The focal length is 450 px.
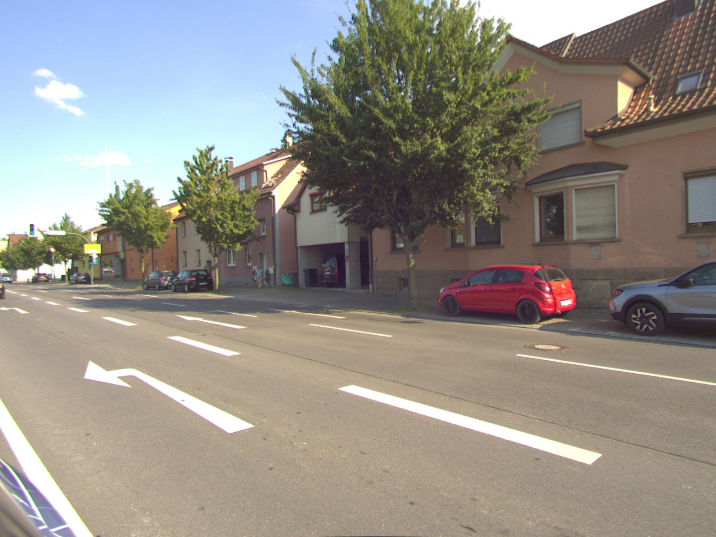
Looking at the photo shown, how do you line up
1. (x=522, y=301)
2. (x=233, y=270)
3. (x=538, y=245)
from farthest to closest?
(x=233, y=270)
(x=538, y=245)
(x=522, y=301)

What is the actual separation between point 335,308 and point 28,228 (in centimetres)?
4524

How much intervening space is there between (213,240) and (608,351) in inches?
944

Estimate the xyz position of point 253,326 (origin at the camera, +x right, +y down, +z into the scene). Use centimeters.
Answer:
(-293, 158, 1268)

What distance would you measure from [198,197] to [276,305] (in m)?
9.35

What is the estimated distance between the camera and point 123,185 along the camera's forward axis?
119 feet

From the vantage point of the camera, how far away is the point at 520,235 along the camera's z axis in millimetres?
14894

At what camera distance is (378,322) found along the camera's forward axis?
43.3ft

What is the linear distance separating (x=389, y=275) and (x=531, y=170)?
7.88 m

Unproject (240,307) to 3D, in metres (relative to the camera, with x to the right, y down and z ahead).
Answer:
(-5.30, 1.71, 20.46)

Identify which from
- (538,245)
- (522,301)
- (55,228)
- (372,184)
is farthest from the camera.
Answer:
(55,228)

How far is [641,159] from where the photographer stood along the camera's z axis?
1188 cm

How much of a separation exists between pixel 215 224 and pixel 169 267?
2385cm

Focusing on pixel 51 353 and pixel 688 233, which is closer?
pixel 51 353

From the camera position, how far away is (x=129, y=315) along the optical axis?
671 inches

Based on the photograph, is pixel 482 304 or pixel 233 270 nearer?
pixel 482 304

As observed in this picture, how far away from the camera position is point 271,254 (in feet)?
95.6

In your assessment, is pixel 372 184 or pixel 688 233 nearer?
pixel 688 233

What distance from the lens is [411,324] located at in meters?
12.6

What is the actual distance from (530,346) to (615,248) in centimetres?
588

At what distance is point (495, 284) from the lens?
11813 millimetres

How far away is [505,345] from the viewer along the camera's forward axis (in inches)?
338

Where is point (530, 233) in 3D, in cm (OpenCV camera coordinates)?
(573, -114, 1462)
